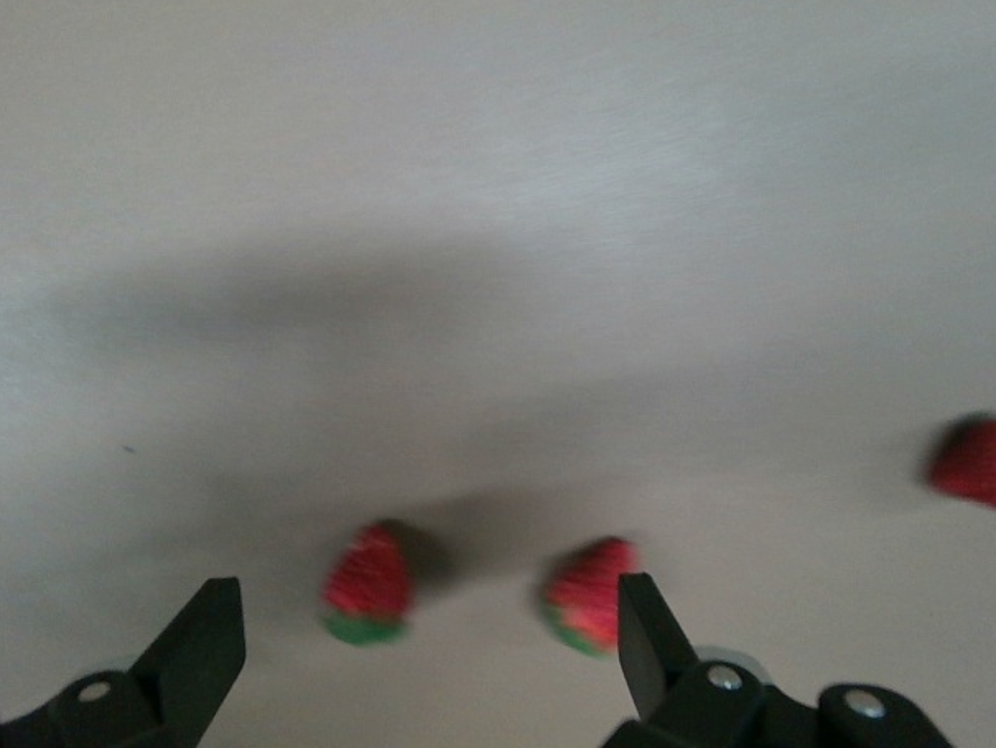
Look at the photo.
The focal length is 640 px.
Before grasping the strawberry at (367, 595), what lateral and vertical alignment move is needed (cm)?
That's 2.4 centimeters to the left and 2.5 centimeters down.
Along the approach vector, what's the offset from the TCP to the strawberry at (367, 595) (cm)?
Still 4.4 centimeters.
